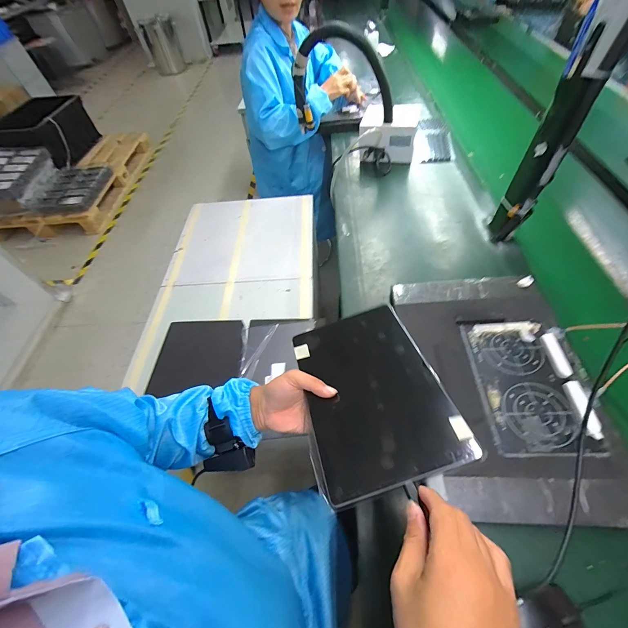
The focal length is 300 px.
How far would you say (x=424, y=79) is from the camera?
3.829 ft

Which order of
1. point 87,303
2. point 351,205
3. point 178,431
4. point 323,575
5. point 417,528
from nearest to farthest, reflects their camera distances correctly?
point 417,528 < point 178,431 < point 323,575 < point 351,205 < point 87,303

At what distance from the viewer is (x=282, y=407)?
0.418 meters

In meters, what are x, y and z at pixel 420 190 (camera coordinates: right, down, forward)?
(0.283, -0.327, 0.797)

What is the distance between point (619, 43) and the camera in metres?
0.393

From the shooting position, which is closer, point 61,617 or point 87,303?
point 61,617

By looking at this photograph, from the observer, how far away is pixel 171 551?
248mm

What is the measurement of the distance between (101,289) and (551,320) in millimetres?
1708

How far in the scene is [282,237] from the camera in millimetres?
958

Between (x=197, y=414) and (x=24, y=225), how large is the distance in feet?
6.215

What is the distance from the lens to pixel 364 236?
0.722m

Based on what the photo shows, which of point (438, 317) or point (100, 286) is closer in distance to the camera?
point (438, 317)

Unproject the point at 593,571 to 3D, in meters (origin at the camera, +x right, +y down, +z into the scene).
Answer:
(0.326, 0.301, 0.350)

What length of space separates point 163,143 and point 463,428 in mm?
2630

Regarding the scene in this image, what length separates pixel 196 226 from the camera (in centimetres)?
97.0

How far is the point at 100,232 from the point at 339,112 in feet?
4.893

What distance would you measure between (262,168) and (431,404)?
114.3 centimetres

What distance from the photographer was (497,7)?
159.6 centimetres

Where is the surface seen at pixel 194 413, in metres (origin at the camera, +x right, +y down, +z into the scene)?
(-0.165, 0.138, 0.416)

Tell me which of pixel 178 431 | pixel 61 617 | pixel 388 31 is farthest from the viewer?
pixel 388 31

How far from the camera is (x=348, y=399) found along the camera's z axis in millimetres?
390

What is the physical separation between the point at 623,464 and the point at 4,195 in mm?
2316

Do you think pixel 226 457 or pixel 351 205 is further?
pixel 351 205
